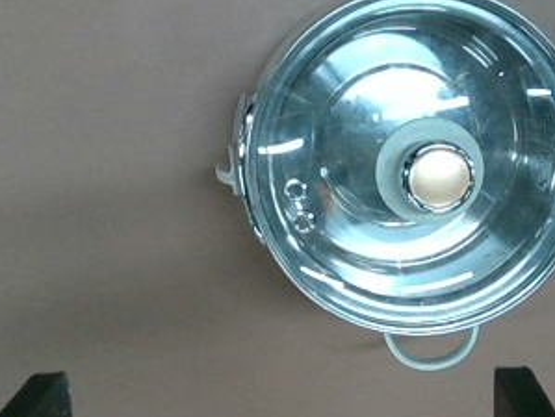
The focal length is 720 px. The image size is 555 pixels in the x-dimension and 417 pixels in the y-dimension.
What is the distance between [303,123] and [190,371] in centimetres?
26.1

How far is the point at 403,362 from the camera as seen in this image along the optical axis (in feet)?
2.112

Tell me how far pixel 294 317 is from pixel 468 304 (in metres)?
0.183

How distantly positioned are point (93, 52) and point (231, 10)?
0.119 metres

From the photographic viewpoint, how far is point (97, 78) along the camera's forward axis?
0.603 m

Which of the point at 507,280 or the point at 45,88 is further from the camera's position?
the point at 45,88

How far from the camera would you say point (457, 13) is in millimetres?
485

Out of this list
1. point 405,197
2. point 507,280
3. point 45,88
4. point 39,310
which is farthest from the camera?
point 39,310

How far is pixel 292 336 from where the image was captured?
0.648 m

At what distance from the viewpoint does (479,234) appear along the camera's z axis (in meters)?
0.525

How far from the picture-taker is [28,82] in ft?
1.982

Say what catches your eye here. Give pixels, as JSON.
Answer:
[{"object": "glass lid", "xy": [416, 165]}]

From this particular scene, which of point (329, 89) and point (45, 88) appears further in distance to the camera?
point (45, 88)

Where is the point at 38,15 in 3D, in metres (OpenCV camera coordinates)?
(-0.197, -0.160, 0.592)

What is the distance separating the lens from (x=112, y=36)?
0.595 m

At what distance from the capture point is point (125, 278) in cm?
63.9

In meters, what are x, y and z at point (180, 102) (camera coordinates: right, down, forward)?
(-0.081, -0.090, 0.607)

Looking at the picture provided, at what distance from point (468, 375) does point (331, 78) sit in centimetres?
30.7
